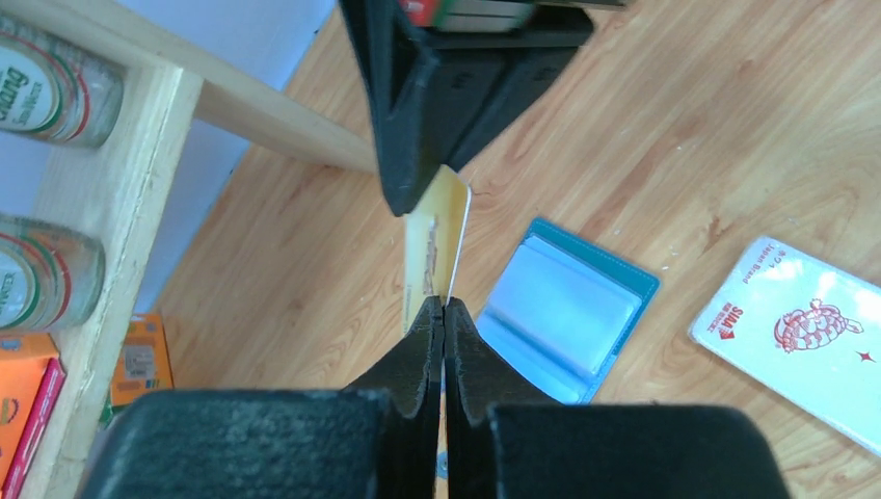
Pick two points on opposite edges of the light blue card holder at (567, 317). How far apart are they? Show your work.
Real size ≈ 10.0 cm
Edges: (500, 277), (622, 348)
Apparent size = √((622 - 500)² + (348 - 277)²) = 141 px
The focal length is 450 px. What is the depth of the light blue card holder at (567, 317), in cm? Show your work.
Distance from the camera = focal length × real size / apparent size = 450 × 10.0 / 141 = 31.9 cm
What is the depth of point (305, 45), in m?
0.584
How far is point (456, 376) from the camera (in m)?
0.084
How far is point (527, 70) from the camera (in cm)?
12.1
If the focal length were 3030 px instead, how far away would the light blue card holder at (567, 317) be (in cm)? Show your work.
Distance from the camera = focal length × real size / apparent size = 3030 × 10.0 / 141 = 214.9 cm
